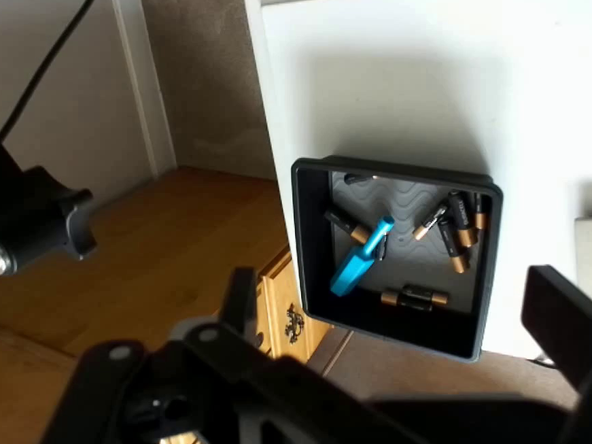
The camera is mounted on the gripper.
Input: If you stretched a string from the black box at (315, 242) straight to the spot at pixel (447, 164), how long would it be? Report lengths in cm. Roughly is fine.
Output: My estimate is 14 cm.
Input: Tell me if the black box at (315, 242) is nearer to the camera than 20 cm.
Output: no
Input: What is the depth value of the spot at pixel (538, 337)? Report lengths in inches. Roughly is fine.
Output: That's 6 in.
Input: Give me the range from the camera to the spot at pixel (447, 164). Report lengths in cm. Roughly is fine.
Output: It's roughly 42 cm from the lens.
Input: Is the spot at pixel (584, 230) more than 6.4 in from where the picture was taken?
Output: yes
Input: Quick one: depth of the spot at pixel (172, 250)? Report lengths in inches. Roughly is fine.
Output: About 44 in.
